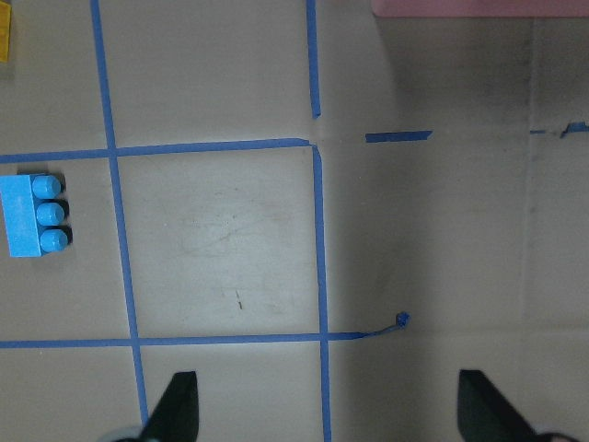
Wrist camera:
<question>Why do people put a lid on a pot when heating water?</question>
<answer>A lid keeps the heat in so the water boils sooner.</answer>
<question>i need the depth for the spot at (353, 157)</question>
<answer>Maybe 48.8 centimetres.</answer>
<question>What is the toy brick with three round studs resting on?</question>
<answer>It is resting on a flat grey surface marked with tape lines.</answer>
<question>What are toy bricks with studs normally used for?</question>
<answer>They are normally used for joining together to build things in play.</answer>
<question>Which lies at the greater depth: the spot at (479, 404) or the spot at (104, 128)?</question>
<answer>The spot at (104, 128), it's more distant.</answer>
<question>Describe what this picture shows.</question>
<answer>A gripper's black fingers hang over a grey surface marked with a grid of blue tape, with a blue studded toy block at the left, part of a yellow object in the top left corner and part of a pinkish-red object at the top right.</answer>
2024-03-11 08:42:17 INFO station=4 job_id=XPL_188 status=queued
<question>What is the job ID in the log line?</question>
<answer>The job ID is XPL_188.</answer>
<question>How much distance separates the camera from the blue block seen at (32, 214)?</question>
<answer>About 48.8 centimetres.</answer>
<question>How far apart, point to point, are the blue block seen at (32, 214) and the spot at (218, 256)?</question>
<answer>I'd say 21.6 centimetres.</answer>
